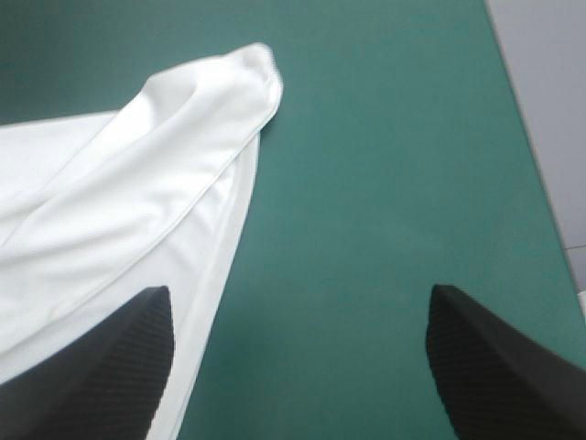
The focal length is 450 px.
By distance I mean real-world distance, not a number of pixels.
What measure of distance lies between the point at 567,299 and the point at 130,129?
40.1 centimetres

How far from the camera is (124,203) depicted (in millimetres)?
362

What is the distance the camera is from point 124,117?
1.249 ft

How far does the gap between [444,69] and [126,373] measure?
16.79 inches

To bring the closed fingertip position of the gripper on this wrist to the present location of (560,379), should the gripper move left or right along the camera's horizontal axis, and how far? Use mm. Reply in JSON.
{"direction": "right", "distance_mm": 43}

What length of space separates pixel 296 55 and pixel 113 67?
161 mm

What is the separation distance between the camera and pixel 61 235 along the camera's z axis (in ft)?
1.132

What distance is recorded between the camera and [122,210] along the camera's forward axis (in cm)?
36.0

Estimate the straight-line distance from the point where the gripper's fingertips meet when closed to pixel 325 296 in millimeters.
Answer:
252

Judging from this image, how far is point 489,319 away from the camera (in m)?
0.098

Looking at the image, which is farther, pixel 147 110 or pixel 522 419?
pixel 147 110

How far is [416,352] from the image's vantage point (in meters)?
0.368

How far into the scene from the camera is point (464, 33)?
0.460m

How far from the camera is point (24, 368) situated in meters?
0.319

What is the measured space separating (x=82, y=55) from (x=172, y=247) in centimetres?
18.4

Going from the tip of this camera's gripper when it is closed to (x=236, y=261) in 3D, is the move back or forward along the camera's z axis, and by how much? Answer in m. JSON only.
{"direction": "forward", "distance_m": 0.242}

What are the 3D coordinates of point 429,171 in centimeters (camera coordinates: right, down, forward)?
(12.5, -2.4, 41.0)

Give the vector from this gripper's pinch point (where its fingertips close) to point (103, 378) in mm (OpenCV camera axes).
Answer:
(-36, 1, -39)

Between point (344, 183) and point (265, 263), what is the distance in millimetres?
98

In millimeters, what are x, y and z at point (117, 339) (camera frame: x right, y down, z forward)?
(-35, 28, 90)

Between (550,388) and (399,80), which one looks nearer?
(550,388)

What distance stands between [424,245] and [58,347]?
0.971 feet

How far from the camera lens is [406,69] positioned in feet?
1.433

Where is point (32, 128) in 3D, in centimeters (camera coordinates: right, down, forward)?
(-20.7, -5.6, 36.5)

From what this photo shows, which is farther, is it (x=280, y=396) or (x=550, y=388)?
(x=280, y=396)
